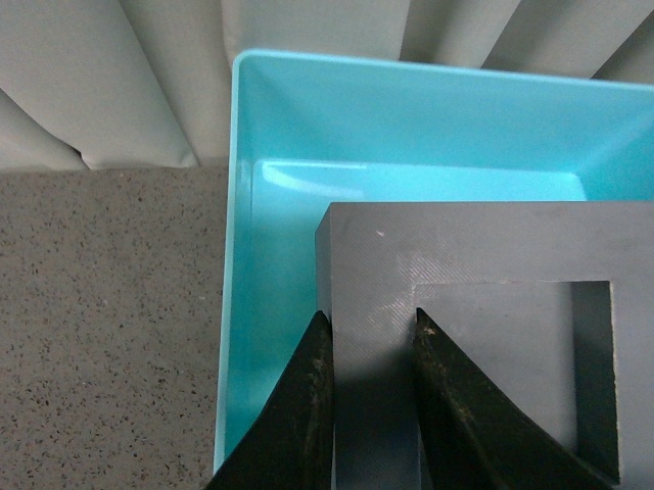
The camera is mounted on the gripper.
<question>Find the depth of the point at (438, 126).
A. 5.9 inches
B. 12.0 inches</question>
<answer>B</answer>
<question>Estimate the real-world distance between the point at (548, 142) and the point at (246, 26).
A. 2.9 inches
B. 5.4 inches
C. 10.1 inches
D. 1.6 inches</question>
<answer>C</answer>
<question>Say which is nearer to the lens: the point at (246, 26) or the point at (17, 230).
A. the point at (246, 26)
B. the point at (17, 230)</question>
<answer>A</answer>
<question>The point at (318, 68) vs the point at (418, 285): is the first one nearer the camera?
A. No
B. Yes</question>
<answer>A</answer>
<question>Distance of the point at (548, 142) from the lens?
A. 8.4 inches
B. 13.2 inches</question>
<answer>B</answer>
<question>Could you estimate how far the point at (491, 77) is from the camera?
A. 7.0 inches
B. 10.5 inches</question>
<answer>B</answer>
